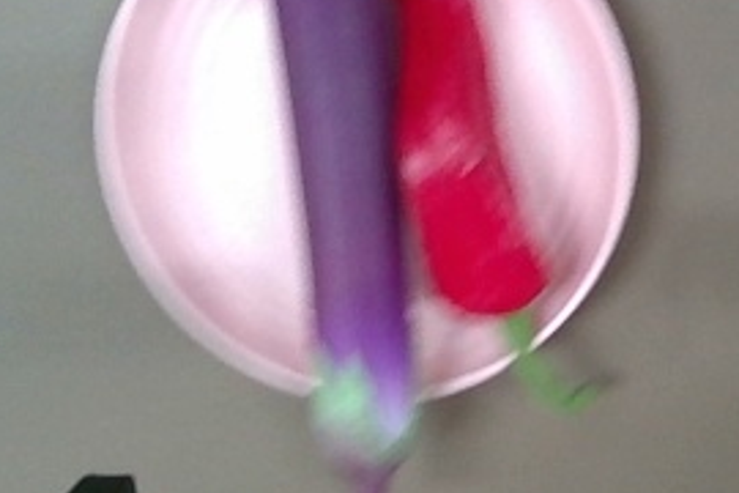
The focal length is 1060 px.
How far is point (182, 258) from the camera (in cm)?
40.8
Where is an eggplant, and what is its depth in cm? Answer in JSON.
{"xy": [332, 108], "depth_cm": 34.5}
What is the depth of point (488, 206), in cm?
35.5
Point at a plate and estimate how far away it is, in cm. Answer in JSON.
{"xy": [195, 162], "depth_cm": 41.1}
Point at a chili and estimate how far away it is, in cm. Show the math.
Pixel: (463, 162)
Opposite edges: (405, 196), (508, 167)
Apparent size = √((508 − 405)² + (196 − 167)²) = 107 px
Real size ≈ 3.6 cm
Distance = focal length × real size ÷ apparent size = 1060 × 3.6 ÷ 107 = 35.7 cm
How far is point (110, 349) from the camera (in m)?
0.442
